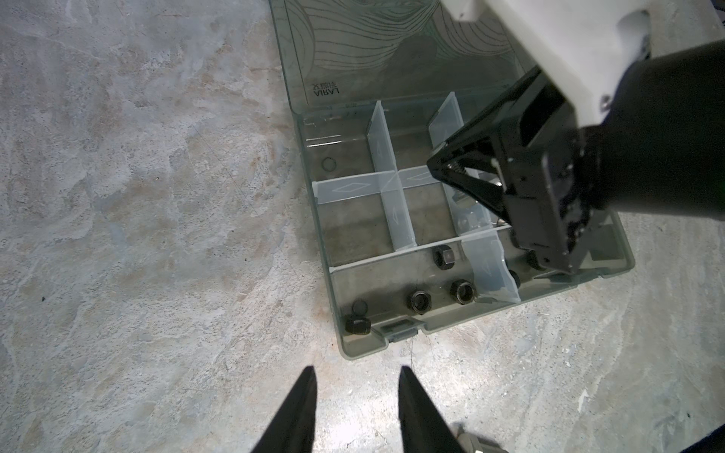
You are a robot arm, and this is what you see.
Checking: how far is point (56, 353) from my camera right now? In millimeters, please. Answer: 207 millimeters
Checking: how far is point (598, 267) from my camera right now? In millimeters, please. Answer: 277 millimeters
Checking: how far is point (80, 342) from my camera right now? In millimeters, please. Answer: 211 millimeters
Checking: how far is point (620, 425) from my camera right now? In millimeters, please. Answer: 270 millimeters
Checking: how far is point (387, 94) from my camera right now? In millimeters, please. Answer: 294 millimeters
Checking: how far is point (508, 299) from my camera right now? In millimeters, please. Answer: 222 millimeters
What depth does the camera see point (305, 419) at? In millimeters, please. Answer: 74 millimeters
